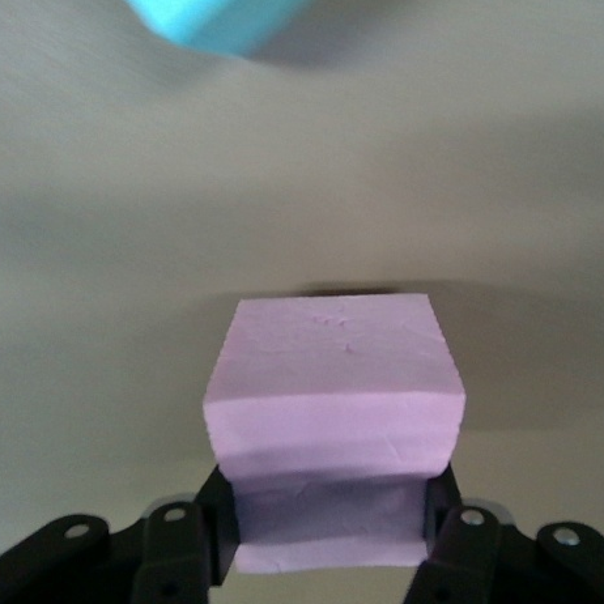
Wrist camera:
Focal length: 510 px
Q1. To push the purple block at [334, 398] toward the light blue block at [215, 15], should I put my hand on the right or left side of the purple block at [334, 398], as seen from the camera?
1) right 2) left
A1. 1

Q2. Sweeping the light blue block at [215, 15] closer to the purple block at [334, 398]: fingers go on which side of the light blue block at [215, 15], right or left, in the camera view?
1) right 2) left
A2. 2

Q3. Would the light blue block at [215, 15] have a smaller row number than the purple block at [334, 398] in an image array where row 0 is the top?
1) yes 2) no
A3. 1

